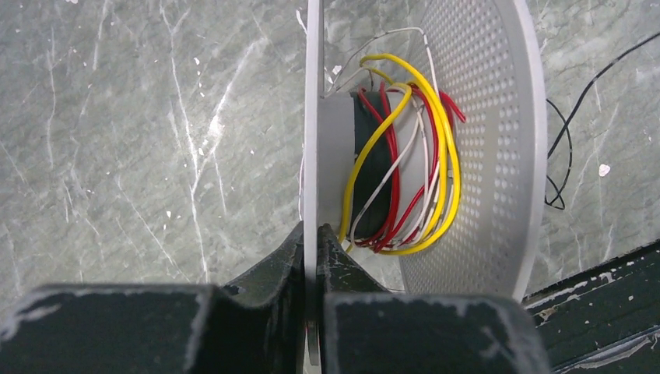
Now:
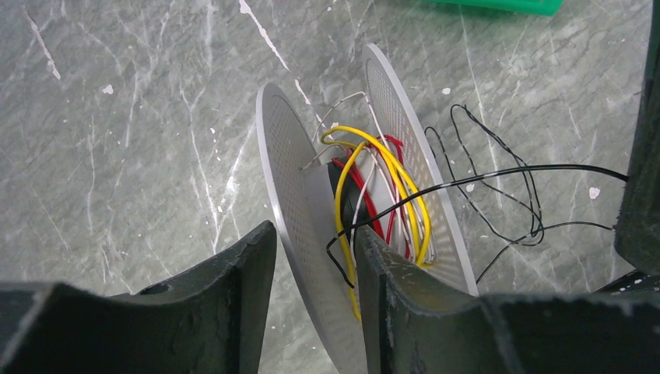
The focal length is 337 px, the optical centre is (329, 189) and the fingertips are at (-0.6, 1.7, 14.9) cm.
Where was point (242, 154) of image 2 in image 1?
[229, 92]
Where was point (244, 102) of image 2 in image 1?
[236, 31]
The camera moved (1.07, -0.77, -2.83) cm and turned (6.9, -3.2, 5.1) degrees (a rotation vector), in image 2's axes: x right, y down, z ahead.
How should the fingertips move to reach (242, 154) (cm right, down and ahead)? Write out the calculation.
In image 1: (229, 92)
Lens distortion: small, but the parallax is too slight for a reliable depth
Estimated depth ~ 34.7 cm
Right of the camera = (x - centre x) * depth / focal length = (242 - 329) * 34.7 / 337 = -9.0 cm
Down from the camera = (y - centre y) * depth / focal length = (154 - 189) * 34.7 / 337 = -3.6 cm
Offset = (right, down, depth) - fingertips = (-9.0, -3.6, 34.7) - (-0.6, 1.7, 14.9) = (-8.4, -5.3, 19.8) cm
Between the fingers? no
